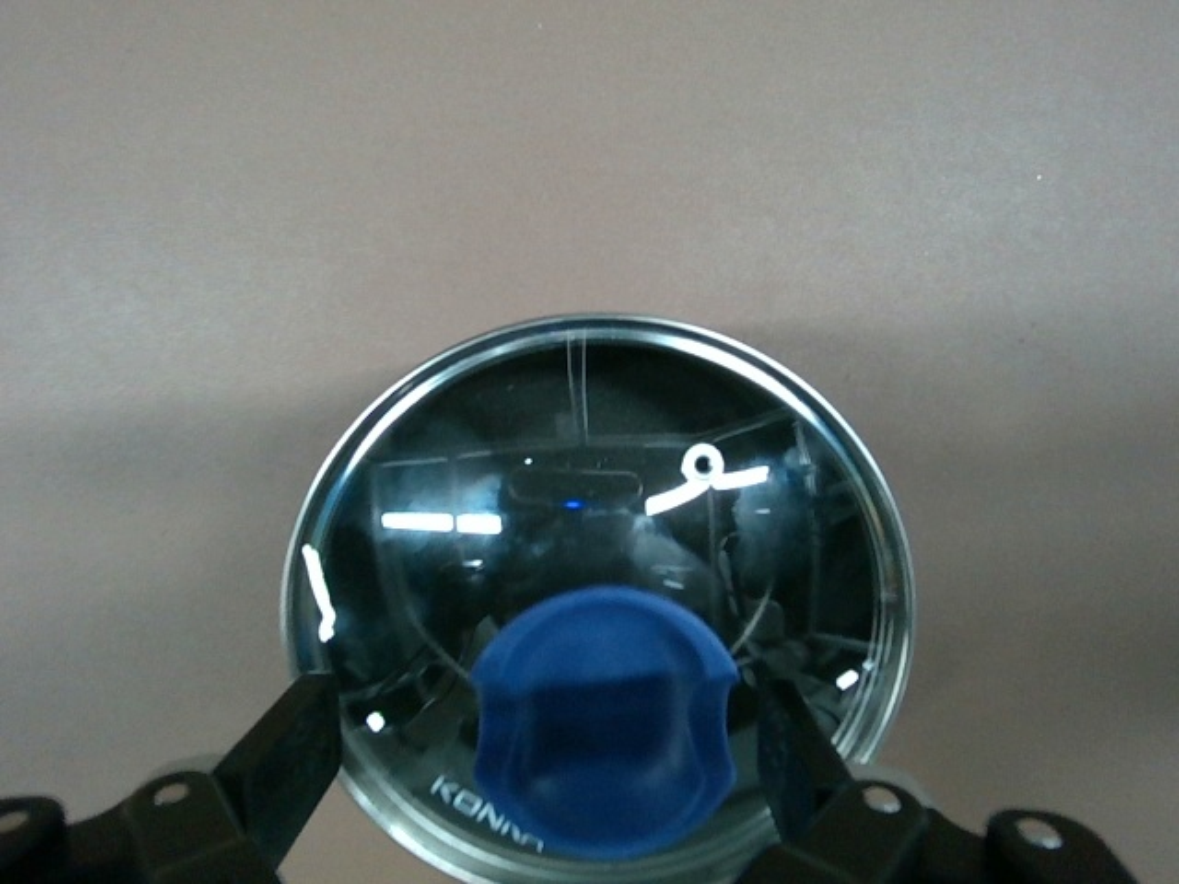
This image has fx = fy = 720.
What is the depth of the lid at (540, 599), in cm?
19.6
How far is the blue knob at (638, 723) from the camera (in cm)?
15.1
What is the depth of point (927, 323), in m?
0.27
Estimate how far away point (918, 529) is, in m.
0.28
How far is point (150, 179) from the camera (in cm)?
25.1
